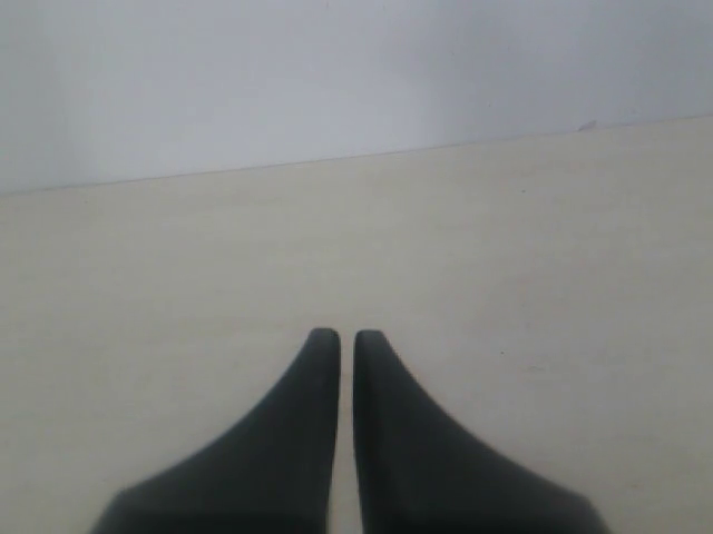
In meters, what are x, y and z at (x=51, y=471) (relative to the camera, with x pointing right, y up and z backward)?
(-0.173, -0.131, -0.317)

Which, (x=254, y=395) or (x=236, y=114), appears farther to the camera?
(x=236, y=114)

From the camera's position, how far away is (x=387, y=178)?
0.602 m

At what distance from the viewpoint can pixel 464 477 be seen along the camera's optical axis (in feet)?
0.204

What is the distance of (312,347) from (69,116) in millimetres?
585

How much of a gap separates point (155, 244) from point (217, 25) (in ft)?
0.738

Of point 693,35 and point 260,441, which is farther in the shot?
point 693,35

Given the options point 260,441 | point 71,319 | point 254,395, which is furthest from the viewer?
point 71,319

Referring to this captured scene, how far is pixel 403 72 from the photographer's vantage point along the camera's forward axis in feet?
1.961

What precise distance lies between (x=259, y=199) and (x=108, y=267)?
0.534 ft

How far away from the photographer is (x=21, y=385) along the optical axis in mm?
376

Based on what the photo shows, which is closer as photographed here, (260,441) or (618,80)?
(260,441)

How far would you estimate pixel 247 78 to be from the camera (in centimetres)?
58.0

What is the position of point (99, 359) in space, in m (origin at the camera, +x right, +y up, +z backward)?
(-0.180, -0.084, -0.392)

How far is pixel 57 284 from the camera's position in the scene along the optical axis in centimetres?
47.5

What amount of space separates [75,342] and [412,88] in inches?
16.39

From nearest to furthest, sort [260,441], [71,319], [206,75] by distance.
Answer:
[260,441] < [71,319] < [206,75]

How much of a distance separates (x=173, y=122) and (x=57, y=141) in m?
0.126

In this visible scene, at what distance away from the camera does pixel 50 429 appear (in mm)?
342

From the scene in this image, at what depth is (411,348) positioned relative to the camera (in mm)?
376

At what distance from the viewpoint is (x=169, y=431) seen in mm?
334

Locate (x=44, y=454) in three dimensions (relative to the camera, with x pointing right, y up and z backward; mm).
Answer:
(-183, -126, -327)

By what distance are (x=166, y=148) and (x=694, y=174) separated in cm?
56.2
